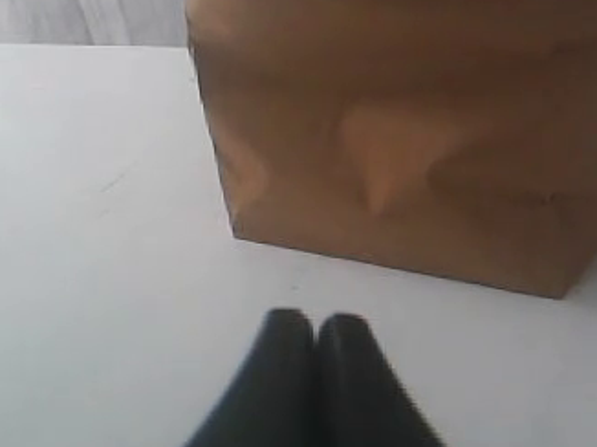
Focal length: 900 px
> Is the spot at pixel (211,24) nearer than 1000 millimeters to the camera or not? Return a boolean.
true
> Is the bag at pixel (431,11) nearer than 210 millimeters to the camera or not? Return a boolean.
false
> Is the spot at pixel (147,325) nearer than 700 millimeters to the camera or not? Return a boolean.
true
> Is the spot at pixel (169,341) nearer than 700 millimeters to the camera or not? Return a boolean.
true
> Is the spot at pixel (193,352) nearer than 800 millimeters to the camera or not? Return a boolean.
true
